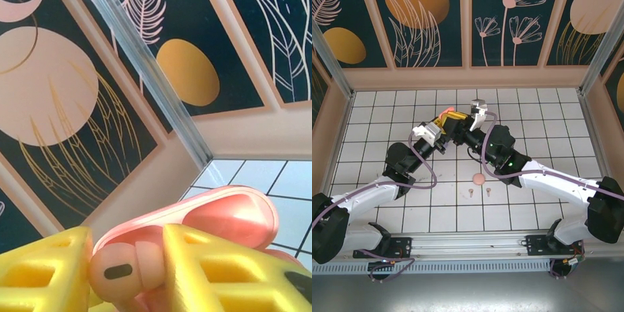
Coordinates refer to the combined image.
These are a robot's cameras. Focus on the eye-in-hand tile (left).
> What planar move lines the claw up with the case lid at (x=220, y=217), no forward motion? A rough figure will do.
right 29 mm and up 4 mm
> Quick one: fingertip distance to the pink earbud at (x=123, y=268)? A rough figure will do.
12 mm
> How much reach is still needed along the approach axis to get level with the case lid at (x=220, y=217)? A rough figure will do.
6 mm
